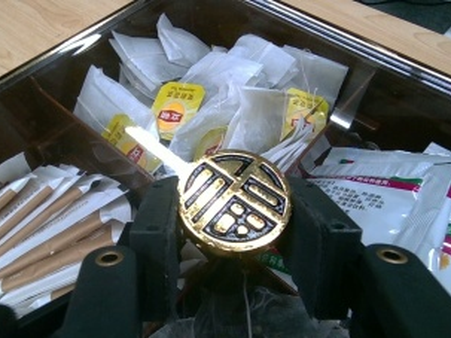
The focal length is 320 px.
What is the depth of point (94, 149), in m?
0.149
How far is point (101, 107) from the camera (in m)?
0.162
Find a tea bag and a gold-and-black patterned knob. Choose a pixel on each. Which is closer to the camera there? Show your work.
Tea bag: at (185, 48), depth ≈ 18.8 cm
Gold-and-black patterned knob: at (234, 189), depth ≈ 9.2 cm
Depths: 9.2 < 18.8
Closer to the camera: gold-and-black patterned knob
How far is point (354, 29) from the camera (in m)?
0.271
